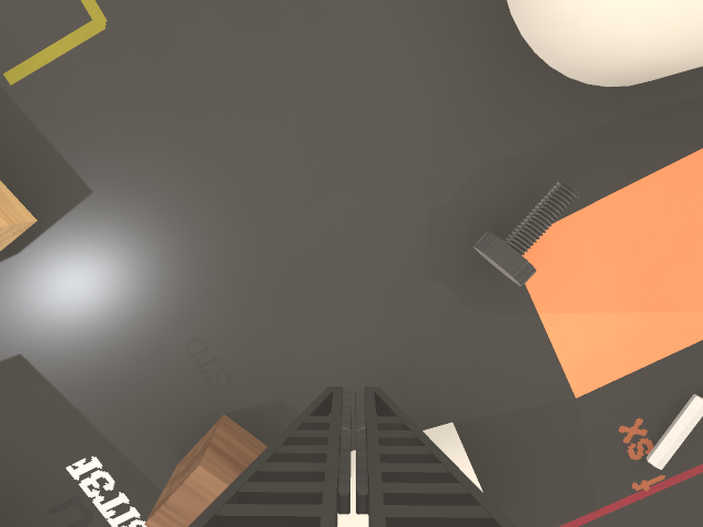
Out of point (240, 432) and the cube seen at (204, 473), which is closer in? cube seen at (204, 473)
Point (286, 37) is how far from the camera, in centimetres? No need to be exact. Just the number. 12
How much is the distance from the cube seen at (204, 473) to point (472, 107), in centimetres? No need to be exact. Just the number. 14
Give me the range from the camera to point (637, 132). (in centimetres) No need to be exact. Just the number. 13
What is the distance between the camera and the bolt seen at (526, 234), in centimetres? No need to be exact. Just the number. 13
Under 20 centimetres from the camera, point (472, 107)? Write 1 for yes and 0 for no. 1
